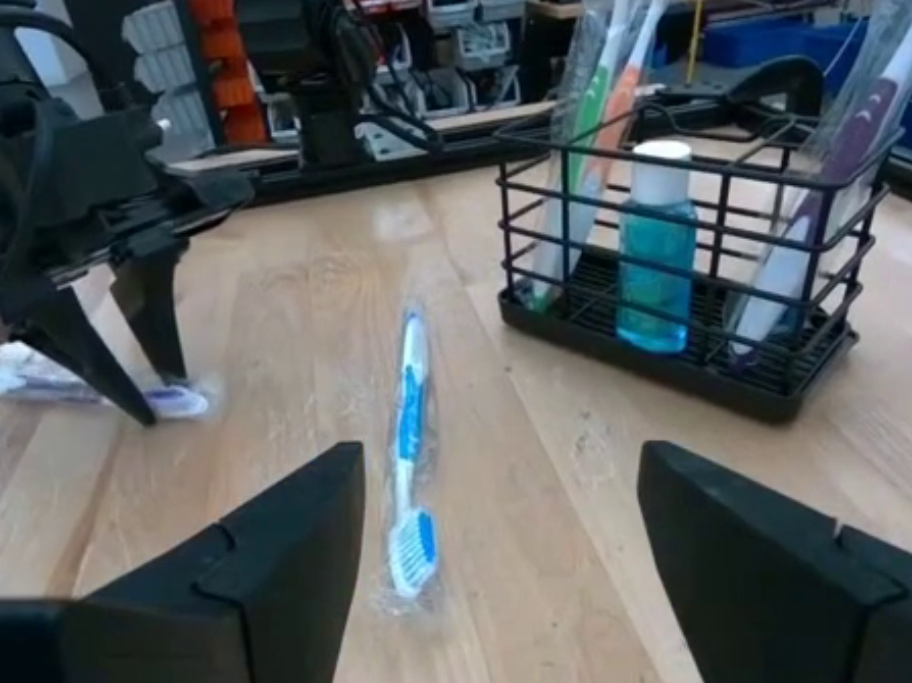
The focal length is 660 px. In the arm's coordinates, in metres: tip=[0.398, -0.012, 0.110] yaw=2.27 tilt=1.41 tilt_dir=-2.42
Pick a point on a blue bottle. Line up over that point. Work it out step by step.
Blue bottle: pixel (660, 243)
Going straight down, the gripper lands: below the image
Error right in the image ~ 0.077 m
Error up in the image ~ 0.176 m
Image right, in the arm's axes = (cos(yaw), sin(yaw)) = (cos(2.27), sin(2.27)) = (-0.644, 0.765)
Image up, in the arm's axes = (-sin(yaw), cos(yaw)) = (-0.765, -0.644)
Move = error right * image right + error up * image up = 0.077 * (-0.644, 0.765) + 0.176 * (-0.765, -0.644) = (-0.184, -0.054) m
New position = tip + move = (0.398, -0.012) + (-0.184, -0.054) = (0.214, -0.066) m
Distance to move = sqrt((-0.184)**2 + (-0.054)**2) = 0.192 m
Lined up before moving (within 0.02 m)? 0.192 >= 0.02, so no
